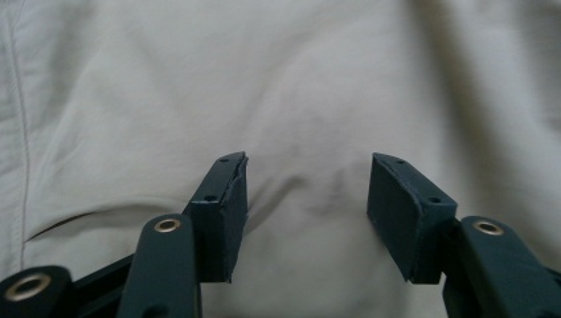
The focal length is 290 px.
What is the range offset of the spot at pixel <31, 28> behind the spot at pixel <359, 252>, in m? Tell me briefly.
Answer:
Estimated 0.065 metres.
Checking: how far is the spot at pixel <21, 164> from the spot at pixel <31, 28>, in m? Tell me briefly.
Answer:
I get 0.093 metres.
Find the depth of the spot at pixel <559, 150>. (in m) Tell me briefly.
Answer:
The camera is 0.138 metres from the spot at pixel <559, 150>.
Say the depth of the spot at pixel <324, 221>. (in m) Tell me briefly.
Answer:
0.129 metres, roughly.
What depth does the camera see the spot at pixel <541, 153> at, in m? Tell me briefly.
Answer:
Somewhere near 0.138 metres.
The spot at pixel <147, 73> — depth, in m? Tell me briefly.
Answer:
Maybe 0.175 metres.
